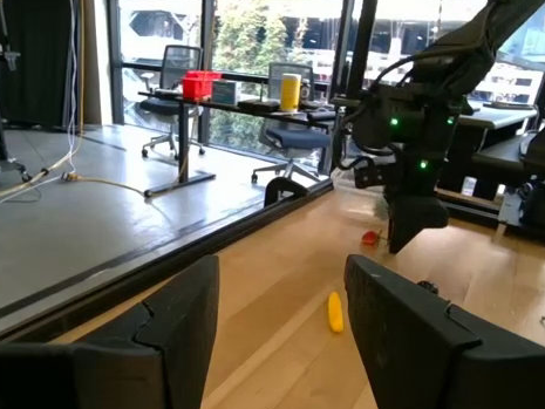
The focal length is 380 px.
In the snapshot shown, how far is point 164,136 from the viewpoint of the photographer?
4110 mm

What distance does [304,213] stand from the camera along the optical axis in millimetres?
659

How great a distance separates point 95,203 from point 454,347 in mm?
2931

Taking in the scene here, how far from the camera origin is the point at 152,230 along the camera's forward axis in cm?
239.3

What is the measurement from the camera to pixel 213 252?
500 millimetres

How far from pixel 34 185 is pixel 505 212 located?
3140mm

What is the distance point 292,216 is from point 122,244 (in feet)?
5.94

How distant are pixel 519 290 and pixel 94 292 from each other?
514mm

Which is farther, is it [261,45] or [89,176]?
[261,45]

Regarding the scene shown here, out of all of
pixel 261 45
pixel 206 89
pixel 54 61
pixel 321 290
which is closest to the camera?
pixel 321 290

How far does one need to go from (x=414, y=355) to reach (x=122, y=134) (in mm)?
5011

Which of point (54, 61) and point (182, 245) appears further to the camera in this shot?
point (54, 61)

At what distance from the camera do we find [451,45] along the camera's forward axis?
1.541ft

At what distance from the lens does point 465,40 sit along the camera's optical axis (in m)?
0.46

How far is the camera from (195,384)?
0.259 feet

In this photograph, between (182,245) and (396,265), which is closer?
(182,245)

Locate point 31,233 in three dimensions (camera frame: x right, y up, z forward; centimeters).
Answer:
(-144.1, -17.4, 216.1)

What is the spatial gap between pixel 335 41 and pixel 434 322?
363.7cm

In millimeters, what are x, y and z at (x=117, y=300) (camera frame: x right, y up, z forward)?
(-158, -98, 376)

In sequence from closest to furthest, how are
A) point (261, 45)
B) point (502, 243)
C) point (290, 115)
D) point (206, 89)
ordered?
point (502, 243) → point (290, 115) → point (206, 89) → point (261, 45)

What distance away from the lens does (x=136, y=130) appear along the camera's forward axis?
4797 mm

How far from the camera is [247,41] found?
3.67m

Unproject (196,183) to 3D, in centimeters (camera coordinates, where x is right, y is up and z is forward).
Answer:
(-66.7, 18.3, 327.2)
